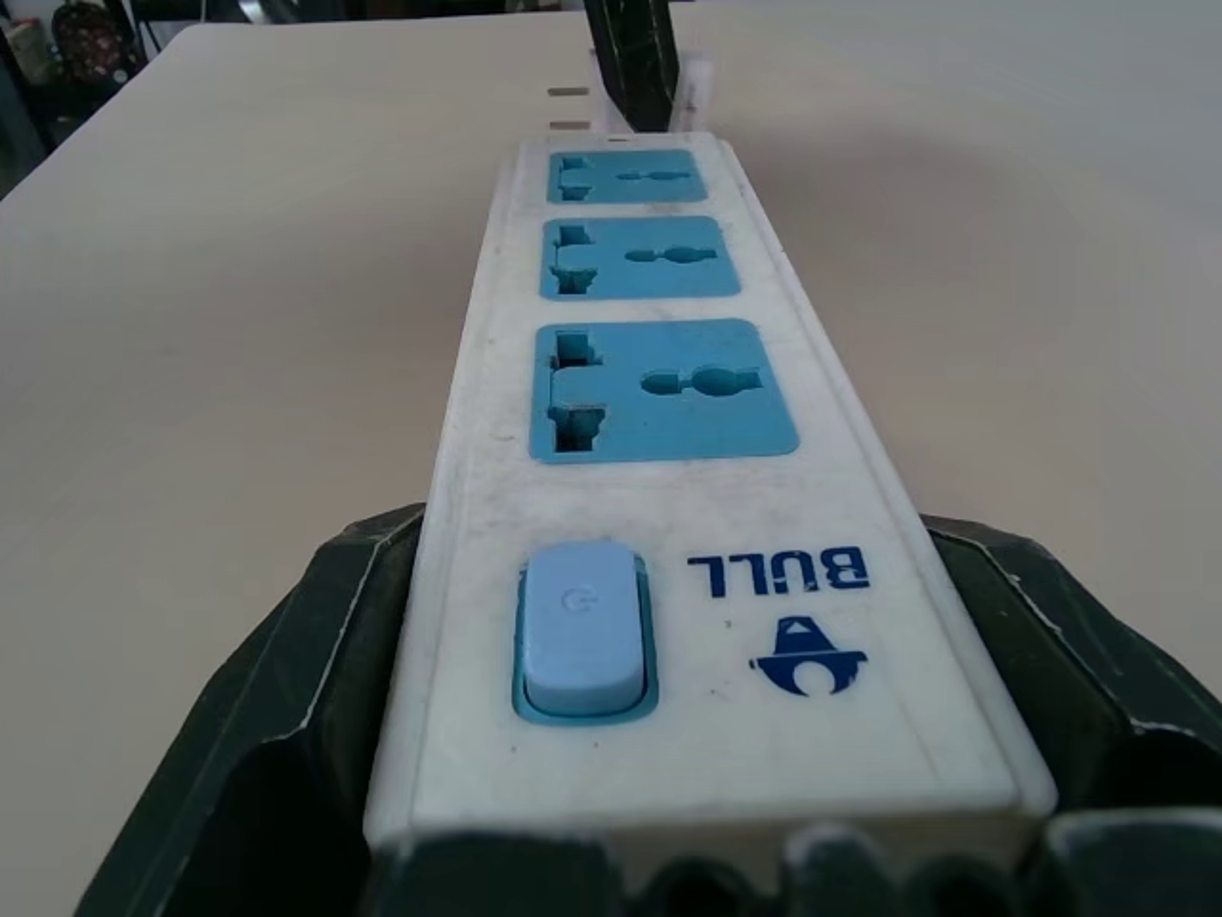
**What does the pale blue switch located at x=583, y=639 measure lengthwise?**
0.016 m

**How wide is the pale blue switch located at x=583, y=639 from the gripper's point of view?
a: 0.011 m
b: 0.022 m**
a

**Distance, the pale blue switch located at x=583, y=639 to the power strip located at x=673, y=520?**
0.020 m

**Tell me the distance between the camera and the pale blue switch located at x=583, y=639.
a: 0.035 m
b: 0.067 m**
b

